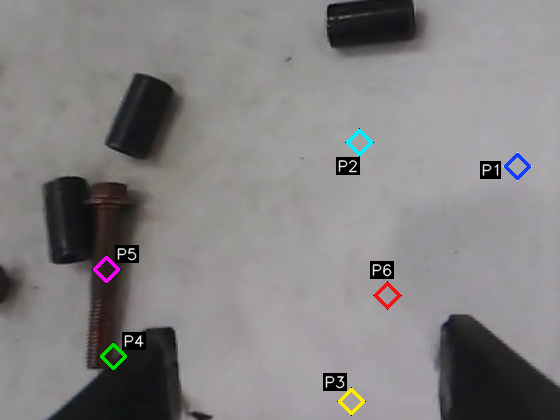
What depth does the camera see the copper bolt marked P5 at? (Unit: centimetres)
About 23.8 centimeters.

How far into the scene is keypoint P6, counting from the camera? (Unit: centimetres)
About 21.3 centimeters.

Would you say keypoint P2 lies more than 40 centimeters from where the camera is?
No.

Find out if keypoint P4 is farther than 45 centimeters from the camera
No.

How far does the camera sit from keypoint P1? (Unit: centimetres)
About 20.9 centimeters.

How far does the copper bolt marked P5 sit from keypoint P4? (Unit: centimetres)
About 3.5 centimeters.

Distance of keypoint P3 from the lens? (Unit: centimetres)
About 21.0 centimeters.

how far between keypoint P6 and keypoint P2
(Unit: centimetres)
About 5.9 centimeters.

